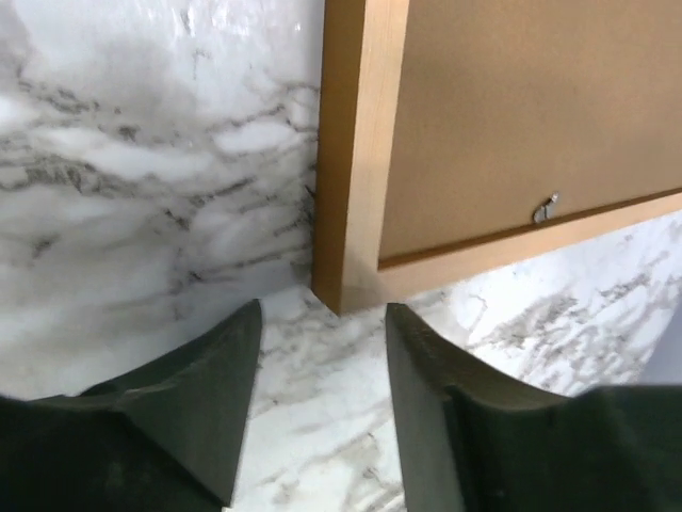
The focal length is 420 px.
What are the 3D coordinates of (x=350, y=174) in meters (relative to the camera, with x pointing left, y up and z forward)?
(-0.002, 0.026, 0.126)

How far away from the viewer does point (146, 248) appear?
121mm

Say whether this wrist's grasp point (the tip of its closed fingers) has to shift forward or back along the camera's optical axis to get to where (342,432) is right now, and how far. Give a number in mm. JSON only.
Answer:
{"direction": "forward", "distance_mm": 67}

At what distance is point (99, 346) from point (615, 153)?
260 millimetres

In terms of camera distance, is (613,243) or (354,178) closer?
(354,178)

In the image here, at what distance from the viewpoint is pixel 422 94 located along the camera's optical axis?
138 mm

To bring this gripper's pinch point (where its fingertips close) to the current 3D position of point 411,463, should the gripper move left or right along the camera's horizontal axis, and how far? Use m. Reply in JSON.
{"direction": "right", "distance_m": 0.023}

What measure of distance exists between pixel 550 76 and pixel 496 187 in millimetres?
49

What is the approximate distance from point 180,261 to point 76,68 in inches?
2.23

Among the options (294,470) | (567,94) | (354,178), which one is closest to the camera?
(354,178)

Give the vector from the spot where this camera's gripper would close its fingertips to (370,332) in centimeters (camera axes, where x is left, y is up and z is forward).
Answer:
(-1.9, -1.4, 4.6)

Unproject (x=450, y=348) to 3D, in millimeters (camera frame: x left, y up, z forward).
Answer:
(-25, -21, 99)

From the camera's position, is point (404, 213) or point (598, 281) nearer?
point (404, 213)

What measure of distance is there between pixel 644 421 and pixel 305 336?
0.146m

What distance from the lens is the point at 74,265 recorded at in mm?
112

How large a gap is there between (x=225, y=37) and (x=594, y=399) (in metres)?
0.114

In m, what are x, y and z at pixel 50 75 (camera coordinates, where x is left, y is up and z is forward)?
(0.066, 0.042, 0.092)

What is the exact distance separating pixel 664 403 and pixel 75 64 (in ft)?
0.394

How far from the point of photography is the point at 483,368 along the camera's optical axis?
0.088 meters

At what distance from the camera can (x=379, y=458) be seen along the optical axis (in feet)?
0.823

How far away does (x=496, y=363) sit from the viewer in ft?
0.938

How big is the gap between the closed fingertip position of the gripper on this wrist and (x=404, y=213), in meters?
0.047

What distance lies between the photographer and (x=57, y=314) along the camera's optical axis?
114 mm

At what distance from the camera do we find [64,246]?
108mm

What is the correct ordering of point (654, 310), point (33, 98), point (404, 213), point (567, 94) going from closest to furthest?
point (33, 98) → point (404, 213) → point (567, 94) → point (654, 310)

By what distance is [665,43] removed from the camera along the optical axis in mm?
209

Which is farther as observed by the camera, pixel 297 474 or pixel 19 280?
pixel 297 474
